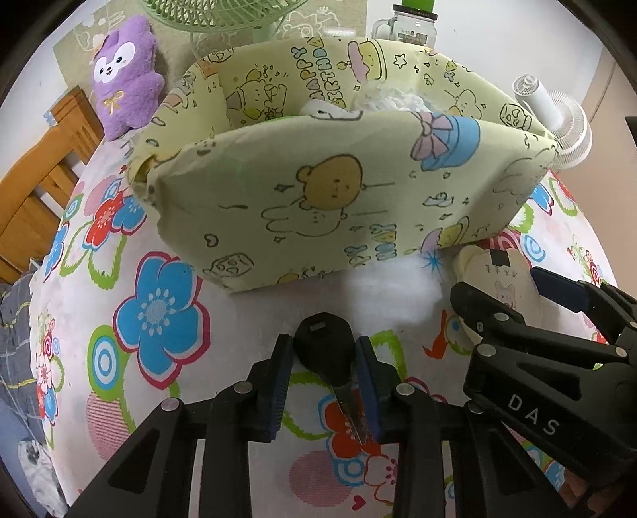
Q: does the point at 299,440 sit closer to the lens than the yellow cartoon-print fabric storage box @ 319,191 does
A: nope
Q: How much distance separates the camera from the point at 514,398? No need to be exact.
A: approx. 0.05 m
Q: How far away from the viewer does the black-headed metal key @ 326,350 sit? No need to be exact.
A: approx. 0.12 m
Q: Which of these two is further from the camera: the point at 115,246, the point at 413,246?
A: the point at 115,246
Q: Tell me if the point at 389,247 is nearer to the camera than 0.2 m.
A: yep
